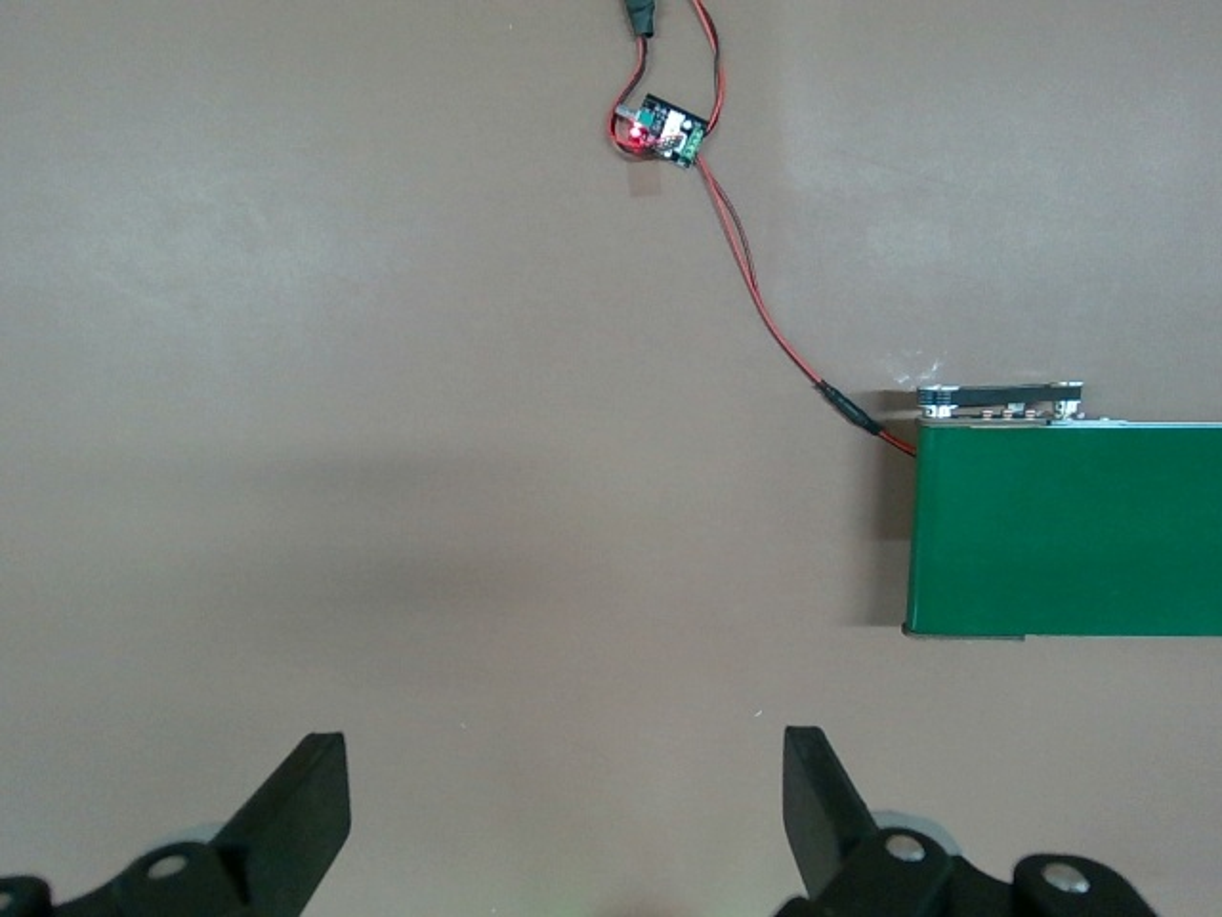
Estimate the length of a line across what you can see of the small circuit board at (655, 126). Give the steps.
Real span ≈ 6.4 cm
Endpoints: (617, 111), (699, 145)
Span in pixels = sqrt((699 - 617)^2 + (145 - 111)^2) = 89 px
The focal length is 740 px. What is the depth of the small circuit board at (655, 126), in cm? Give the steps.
Distance = focal length * real span / span in pixels = 740 * 6.4 / 89 = 53.2 cm
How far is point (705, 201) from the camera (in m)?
0.54
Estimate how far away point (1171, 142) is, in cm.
51.7
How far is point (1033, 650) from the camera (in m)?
0.59
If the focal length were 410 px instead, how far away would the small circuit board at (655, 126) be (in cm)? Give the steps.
Distance = focal length * real span / span in pixels = 410 * 6.4 / 89 = 29.5 cm
